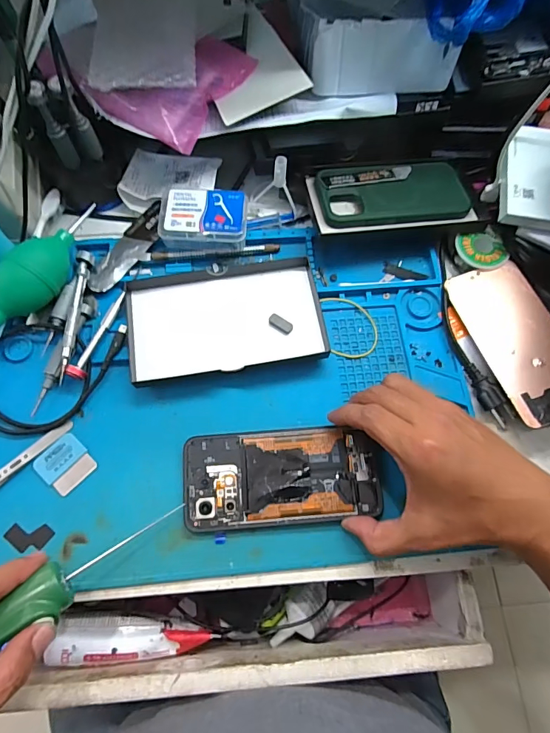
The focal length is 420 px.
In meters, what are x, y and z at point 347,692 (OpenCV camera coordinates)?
(0.058, 0.259, 0.329)

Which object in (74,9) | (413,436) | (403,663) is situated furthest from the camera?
(74,9)

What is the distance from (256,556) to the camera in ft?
1.090

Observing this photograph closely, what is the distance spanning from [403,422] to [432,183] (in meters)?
0.276

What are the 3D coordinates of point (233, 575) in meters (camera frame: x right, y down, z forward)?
(-0.033, 0.167, 0.330)

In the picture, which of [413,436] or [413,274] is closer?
[413,436]

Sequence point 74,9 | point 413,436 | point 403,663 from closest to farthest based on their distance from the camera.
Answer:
point 413,436 → point 403,663 → point 74,9

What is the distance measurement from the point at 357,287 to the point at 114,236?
9.92 inches

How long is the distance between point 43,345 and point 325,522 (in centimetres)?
29.5

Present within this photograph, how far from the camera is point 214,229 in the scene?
1.294 ft

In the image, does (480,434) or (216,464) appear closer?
(480,434)

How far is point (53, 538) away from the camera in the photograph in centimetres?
33.1

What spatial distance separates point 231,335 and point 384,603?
303 millimetres

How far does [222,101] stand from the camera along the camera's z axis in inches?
15.17

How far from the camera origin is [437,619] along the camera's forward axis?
0.397 metres

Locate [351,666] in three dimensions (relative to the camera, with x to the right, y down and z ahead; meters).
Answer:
(0.060, 0.235, 0.326)

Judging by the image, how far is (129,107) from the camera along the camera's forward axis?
0.375m

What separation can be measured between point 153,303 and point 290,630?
1.059 ft

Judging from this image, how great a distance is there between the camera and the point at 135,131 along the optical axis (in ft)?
1.232

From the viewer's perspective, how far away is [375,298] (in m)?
0.414

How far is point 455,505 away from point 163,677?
25.9 centimetres

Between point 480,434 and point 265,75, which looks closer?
point 480,434

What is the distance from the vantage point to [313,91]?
15.47 inches
